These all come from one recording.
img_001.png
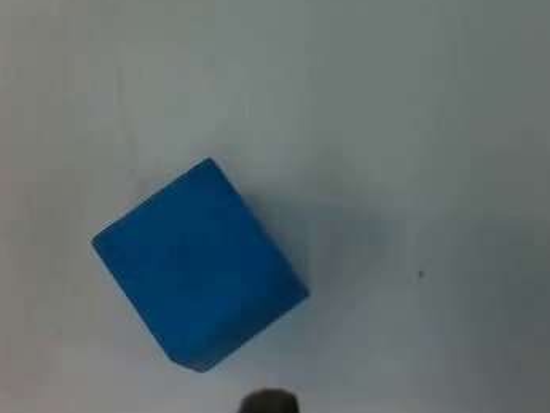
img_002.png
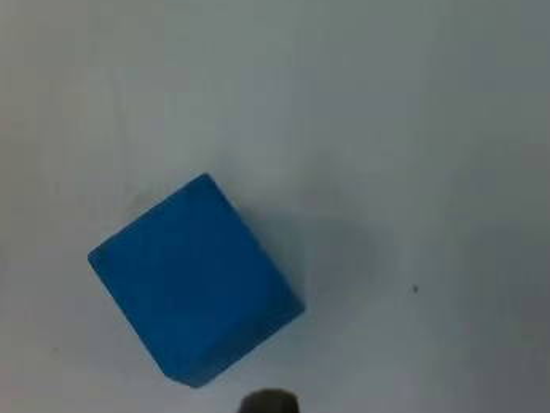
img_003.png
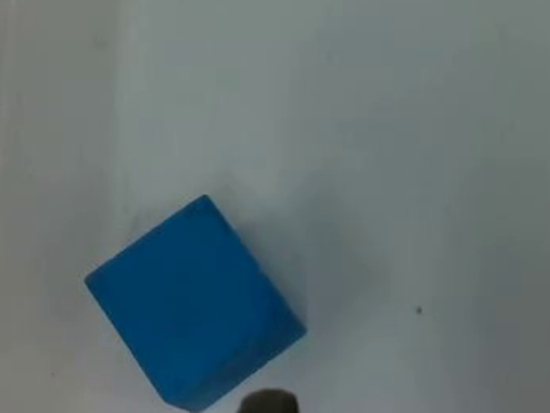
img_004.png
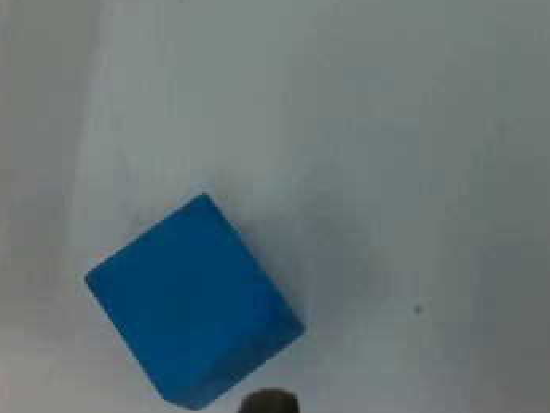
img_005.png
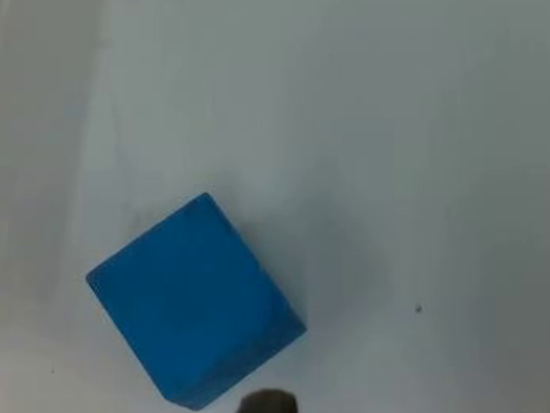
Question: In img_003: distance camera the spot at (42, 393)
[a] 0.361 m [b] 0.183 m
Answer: a

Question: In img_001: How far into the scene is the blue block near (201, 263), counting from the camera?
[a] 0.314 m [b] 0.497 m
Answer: a

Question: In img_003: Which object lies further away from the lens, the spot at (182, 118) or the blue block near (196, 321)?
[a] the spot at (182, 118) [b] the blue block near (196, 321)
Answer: a

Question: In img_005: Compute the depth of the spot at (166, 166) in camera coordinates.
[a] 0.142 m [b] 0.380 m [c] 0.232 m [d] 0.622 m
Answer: b

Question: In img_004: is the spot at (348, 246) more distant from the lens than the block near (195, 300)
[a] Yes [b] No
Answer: a

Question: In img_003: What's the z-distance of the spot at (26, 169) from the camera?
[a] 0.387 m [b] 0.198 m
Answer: a

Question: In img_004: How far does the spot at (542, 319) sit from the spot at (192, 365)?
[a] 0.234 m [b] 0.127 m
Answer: b

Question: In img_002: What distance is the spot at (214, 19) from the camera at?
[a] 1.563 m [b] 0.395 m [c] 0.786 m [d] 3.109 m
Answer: b

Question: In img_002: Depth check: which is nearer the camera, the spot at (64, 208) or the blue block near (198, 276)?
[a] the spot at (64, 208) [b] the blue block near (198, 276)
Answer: b

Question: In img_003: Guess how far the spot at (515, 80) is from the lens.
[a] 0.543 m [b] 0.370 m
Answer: b

